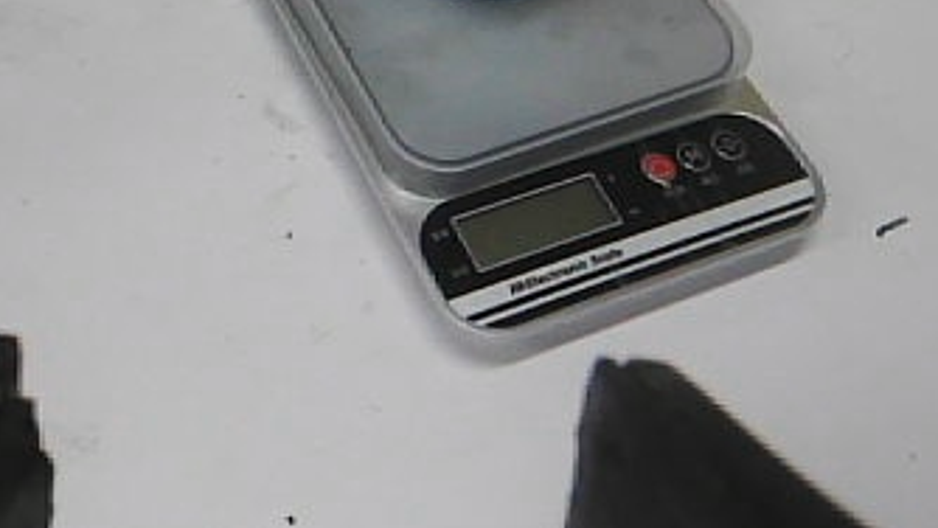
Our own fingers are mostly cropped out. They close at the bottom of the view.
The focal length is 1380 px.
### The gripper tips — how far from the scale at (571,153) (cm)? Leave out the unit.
35.5

